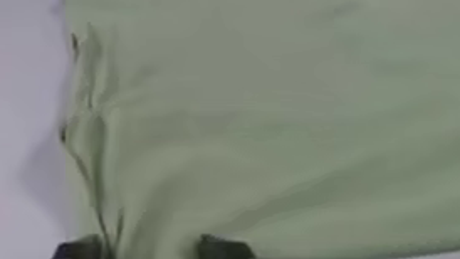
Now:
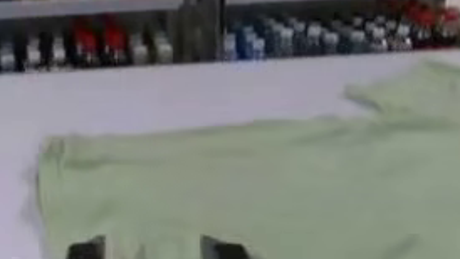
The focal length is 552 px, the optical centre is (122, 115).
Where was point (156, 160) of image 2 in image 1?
[142, 54]
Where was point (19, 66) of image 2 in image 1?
out of view
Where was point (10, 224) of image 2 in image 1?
out of view
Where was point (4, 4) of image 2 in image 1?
out of view
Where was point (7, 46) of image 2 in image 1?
out of view
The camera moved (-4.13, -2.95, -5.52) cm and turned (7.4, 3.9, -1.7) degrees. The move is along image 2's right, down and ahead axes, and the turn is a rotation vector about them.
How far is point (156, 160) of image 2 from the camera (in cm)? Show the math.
In image 1: (142, 54)
Lens distortion: small
Corrected for the turn = (142, 54) rotated by (-7.4, -3.9, 1.7) degrees = (105, 126)
Disparity in x = 105 - 156 = -51 px
Pixels from centre = 105 - 122 = -17 px
Depth = (focal length × move right - pixels from centre × move ahead) / disparity = (552 × (-4.13) - (-17) × (-5.52)) / (-51) = (-2279.76 - 93.84) / (-51) = -2373.6 / (-51) = 46.5 cm
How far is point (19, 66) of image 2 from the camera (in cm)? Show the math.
In image 1: out of view, so can't triangulate
Depth ≈ 152.0 cm
